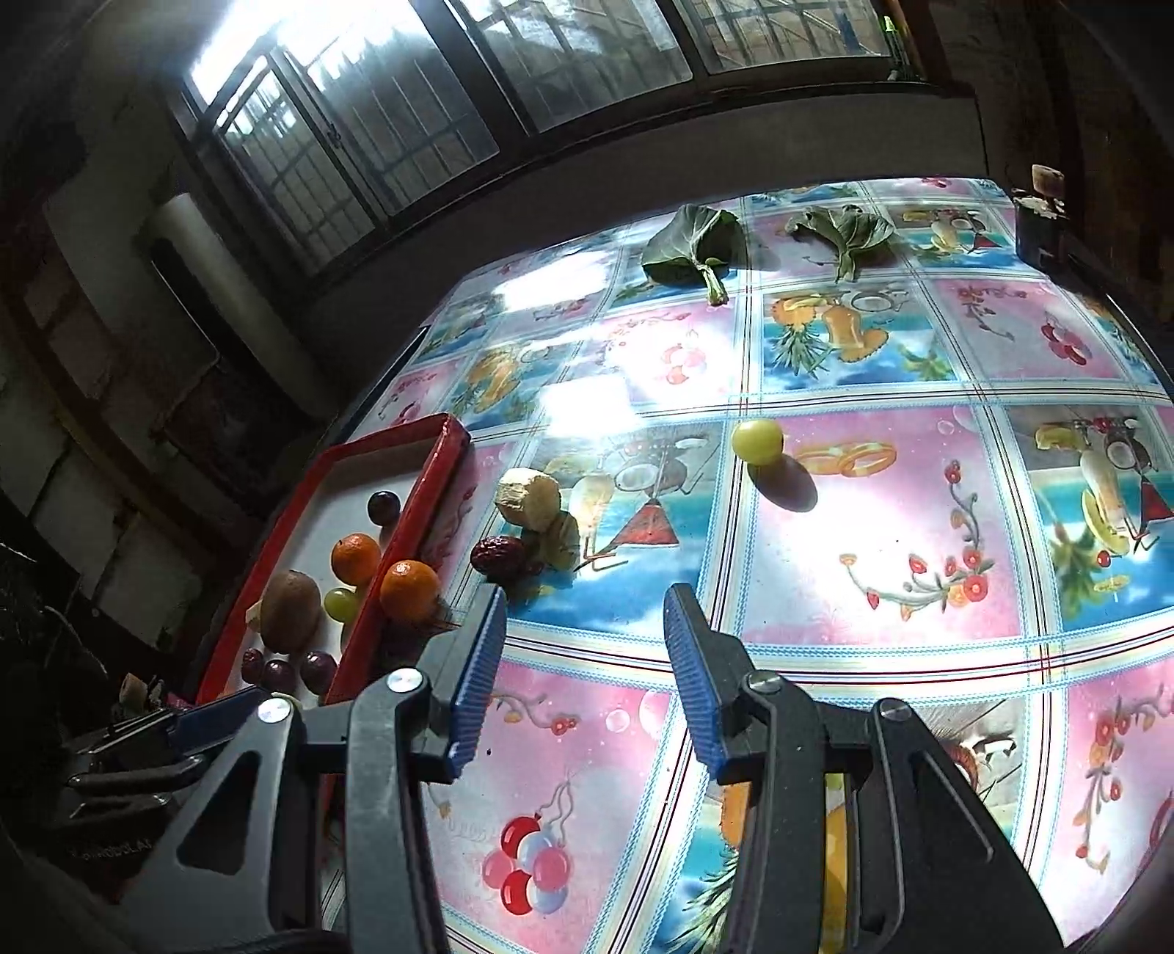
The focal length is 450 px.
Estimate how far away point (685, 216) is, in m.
0.419
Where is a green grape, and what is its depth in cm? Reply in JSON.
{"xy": [758, 441], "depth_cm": 19.7}
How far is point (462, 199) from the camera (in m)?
1.169
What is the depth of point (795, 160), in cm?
83.3
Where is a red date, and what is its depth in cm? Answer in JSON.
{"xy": [500, 556], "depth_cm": 22.4}
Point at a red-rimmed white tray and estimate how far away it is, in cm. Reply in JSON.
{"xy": [448, 456], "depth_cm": 30.7}
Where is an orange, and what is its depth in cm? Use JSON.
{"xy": [409, 589], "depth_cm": 21.8}
